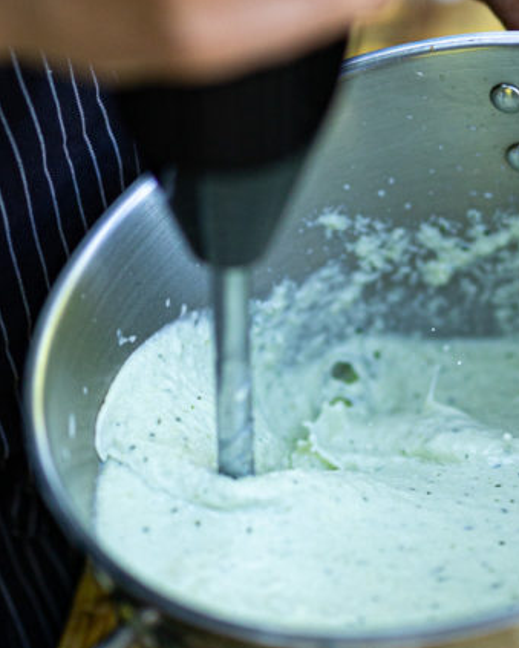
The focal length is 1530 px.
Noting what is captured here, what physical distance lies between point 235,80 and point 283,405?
1.27 feet

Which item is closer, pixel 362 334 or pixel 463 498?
pixel 463 498

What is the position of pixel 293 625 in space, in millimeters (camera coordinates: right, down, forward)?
(14, 122, 629)

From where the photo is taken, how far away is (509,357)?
868 millimetres

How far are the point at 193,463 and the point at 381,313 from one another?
0.18 metres

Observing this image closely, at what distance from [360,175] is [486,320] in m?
0.13

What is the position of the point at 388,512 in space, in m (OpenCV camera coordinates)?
(0.06, 0.09, 0.72)

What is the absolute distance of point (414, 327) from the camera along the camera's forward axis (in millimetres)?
874

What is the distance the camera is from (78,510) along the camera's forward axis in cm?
58

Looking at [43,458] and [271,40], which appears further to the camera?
[43,458]

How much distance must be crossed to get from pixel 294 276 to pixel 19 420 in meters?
0.17

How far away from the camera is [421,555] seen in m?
0.68

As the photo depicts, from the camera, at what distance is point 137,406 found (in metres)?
0.74

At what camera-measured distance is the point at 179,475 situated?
2.34ft

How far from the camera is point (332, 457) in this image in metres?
0.81

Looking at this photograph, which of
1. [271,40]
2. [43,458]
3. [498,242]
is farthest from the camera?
[498,242]

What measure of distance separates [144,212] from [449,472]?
0.21 m

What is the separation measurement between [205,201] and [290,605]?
0.66 feet

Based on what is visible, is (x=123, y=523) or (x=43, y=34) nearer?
(x=43, y=34)

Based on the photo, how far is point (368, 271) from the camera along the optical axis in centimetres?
85

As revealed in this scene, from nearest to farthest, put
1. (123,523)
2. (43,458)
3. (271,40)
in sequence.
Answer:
(271,40)
(43,458)
(123,523)

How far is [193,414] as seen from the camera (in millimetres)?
766

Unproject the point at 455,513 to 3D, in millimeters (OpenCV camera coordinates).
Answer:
(92, 89, 720)
